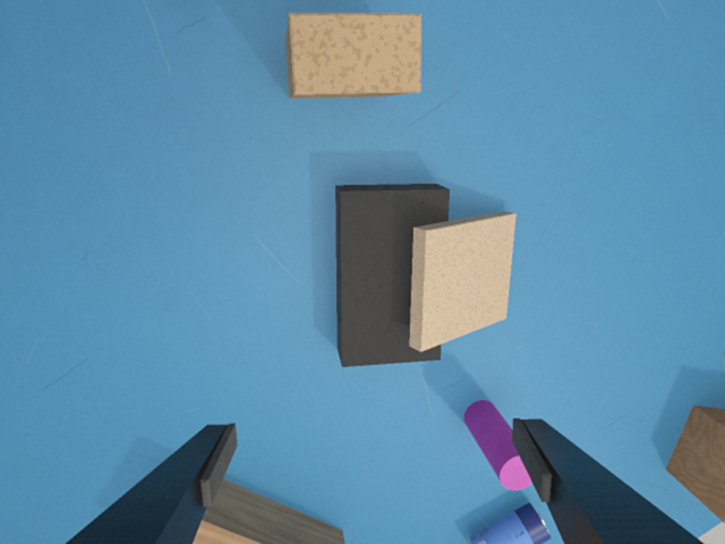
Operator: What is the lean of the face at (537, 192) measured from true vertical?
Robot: 90 degrees
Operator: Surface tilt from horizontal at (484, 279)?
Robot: 30 degrees
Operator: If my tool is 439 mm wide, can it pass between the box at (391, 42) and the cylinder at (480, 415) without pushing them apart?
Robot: no
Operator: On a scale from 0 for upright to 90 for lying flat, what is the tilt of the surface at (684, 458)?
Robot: 0 degrees
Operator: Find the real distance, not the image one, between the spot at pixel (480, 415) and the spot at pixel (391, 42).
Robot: 231 mm
